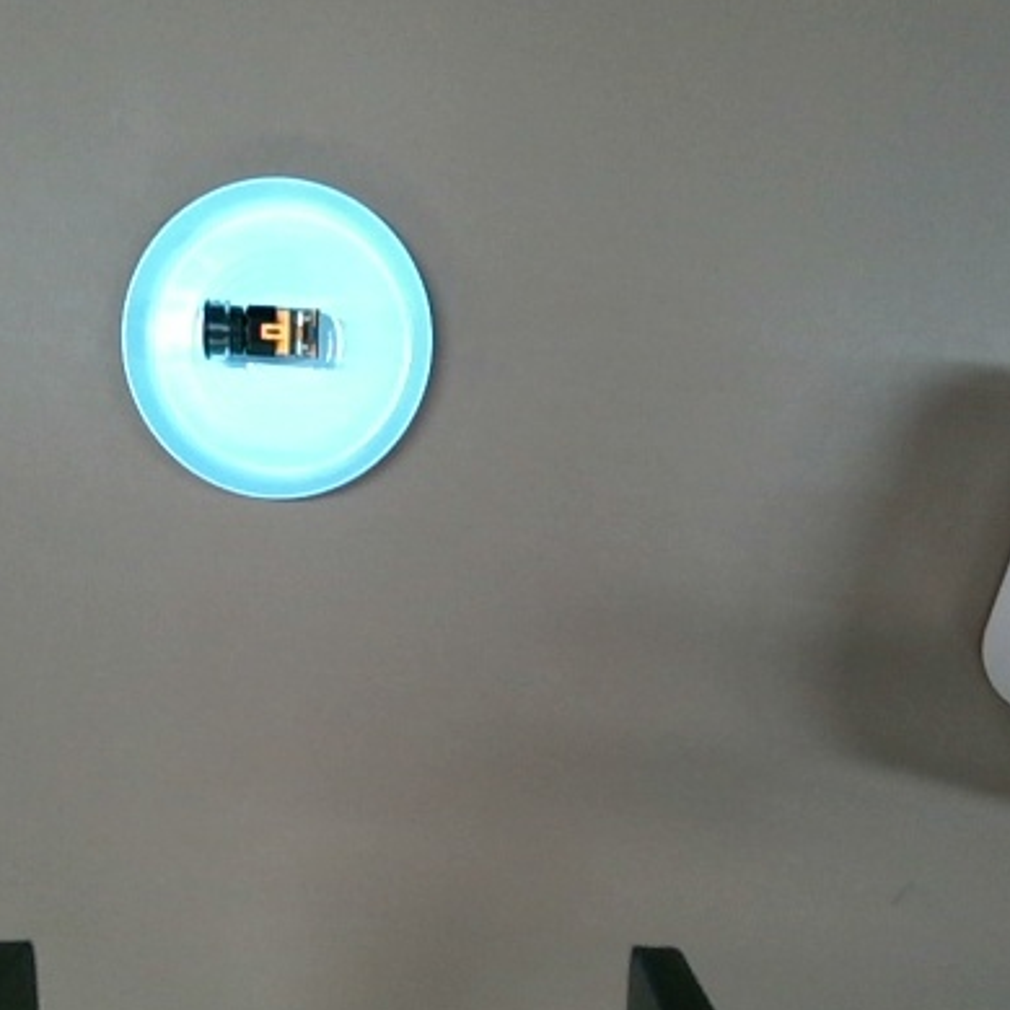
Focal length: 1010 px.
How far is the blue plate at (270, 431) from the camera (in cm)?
58.3
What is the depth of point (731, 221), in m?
0.587
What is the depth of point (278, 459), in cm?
61.6
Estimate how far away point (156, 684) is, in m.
0.650
